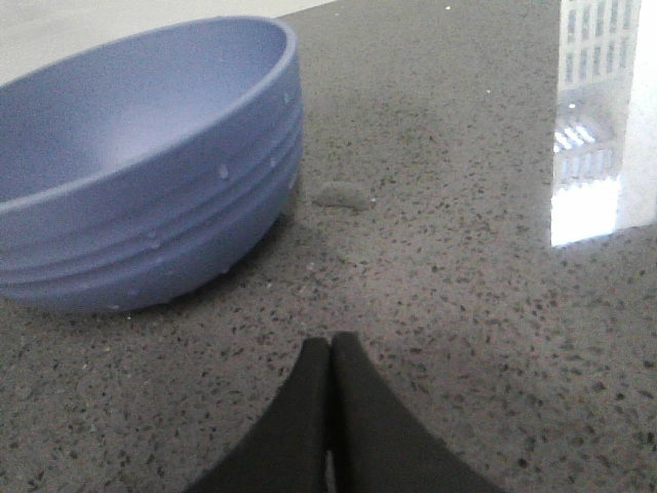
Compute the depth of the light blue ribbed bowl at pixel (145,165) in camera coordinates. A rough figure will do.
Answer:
13 centimeters
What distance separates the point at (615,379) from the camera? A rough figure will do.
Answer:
13 centimeters
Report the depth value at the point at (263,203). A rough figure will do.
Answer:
17 centimeters
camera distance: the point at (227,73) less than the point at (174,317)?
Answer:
No
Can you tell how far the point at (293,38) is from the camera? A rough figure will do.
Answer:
18 centimeters
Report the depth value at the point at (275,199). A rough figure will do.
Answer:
18 centimeters
